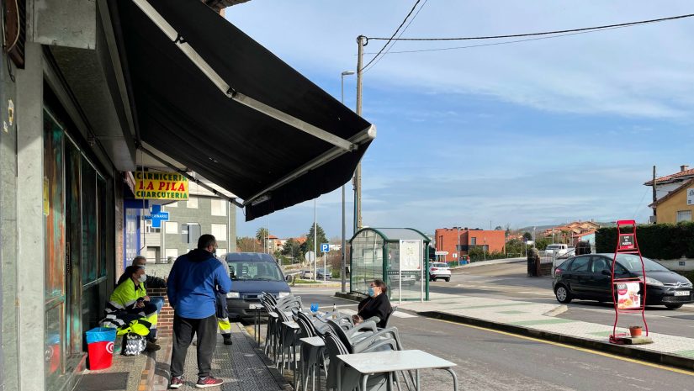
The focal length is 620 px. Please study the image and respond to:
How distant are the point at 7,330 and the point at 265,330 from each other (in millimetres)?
9568

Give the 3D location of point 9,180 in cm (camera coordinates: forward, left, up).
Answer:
(382, 209, 9)

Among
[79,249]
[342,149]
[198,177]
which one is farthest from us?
[198,177]

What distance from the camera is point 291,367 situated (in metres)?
8.49

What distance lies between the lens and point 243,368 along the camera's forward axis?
8.47m

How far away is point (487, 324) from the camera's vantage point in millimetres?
13562

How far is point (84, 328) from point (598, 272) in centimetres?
1386

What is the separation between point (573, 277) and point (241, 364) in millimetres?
12129

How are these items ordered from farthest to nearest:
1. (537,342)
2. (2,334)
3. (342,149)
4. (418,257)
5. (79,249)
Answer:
(418,257), (537,342), (79,249), (342,149), (2,334)

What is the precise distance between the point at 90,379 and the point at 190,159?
13.4 ft

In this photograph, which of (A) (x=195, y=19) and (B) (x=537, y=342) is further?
(B) (x=537, y=342)

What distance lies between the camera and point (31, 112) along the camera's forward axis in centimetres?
406

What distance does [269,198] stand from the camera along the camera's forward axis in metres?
10.0

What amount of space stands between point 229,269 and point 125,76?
9.79 metres

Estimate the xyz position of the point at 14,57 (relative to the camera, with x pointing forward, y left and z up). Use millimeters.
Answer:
(3826, 2061, 856)

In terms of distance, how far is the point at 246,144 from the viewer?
704 cm

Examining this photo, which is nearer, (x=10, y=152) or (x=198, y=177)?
(x=10, y=152)

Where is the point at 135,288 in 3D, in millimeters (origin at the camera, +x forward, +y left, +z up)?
(9031, 3091, -1367)

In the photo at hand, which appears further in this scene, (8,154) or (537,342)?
(537,342)

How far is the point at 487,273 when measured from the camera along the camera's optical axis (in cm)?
5275

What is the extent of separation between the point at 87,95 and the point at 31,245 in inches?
88.1

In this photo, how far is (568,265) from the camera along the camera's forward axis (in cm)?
1836

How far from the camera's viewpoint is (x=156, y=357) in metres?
8.55
